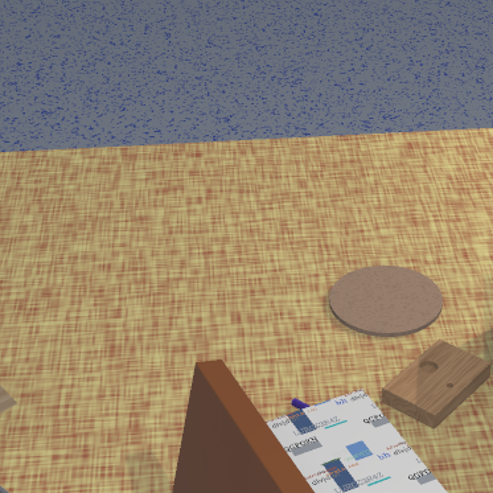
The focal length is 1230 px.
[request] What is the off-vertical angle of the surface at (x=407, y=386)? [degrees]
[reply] 90
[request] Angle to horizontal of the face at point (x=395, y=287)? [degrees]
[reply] 0
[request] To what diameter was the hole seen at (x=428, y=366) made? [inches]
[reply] 0.5
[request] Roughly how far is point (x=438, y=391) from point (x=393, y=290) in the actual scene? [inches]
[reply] 5.5
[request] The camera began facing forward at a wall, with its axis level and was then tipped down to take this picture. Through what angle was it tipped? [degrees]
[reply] 34
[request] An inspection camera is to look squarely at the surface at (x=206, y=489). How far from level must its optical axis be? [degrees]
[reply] 13
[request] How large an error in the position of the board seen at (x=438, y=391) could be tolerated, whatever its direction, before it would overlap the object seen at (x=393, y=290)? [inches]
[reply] 1.1
